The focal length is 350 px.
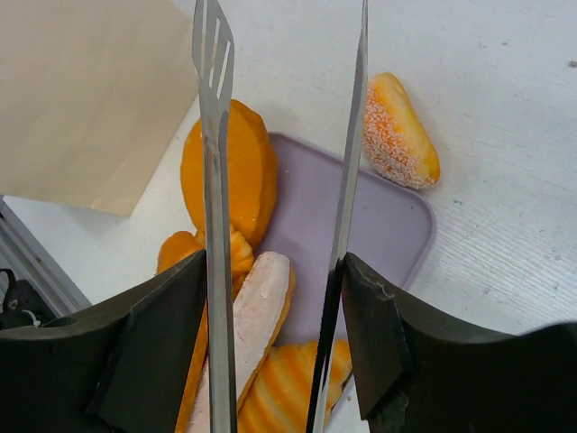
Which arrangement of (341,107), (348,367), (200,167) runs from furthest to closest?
(341,107) → (200,167) → (348,367)

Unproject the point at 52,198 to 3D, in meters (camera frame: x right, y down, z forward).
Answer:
(-0.266, -0.026, 0.393)

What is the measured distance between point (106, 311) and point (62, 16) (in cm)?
33.3

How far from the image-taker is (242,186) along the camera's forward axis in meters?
0.334

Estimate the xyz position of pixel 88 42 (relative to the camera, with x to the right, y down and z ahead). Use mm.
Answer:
(-189, -169, 329)

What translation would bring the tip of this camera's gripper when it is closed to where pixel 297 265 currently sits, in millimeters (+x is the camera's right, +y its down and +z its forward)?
(15, 28, 215)

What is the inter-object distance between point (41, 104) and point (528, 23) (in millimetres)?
445

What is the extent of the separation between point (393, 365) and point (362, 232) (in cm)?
26.7

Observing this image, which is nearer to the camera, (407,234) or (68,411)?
(68,411)

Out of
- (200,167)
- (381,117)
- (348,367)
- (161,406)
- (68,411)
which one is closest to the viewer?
(68,411)

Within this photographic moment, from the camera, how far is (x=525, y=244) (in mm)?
280

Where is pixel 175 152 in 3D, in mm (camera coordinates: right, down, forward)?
(-152, -93, 471)

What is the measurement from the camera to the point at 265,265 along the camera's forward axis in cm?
31.6

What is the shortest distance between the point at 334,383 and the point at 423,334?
0.263 meters

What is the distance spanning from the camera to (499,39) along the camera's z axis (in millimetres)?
312

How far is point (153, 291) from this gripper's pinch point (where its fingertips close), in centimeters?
6.0

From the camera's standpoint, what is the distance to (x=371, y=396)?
97 mm

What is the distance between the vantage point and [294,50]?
410 mm

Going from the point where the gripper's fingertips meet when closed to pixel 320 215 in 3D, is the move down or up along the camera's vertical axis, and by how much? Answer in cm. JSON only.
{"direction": "up", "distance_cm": 2.3}

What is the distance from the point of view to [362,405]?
0.356 feet

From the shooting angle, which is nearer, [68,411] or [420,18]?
[68,411]

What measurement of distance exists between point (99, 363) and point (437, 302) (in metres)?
0.291

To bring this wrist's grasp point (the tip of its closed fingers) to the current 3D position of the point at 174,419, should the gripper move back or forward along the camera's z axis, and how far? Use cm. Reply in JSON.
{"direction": "back", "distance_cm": 4.0}

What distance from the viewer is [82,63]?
335 mm

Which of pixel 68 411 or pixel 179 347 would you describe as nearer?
pixel 68 411

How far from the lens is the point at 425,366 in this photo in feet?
0.199

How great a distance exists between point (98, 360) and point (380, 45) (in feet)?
1.264
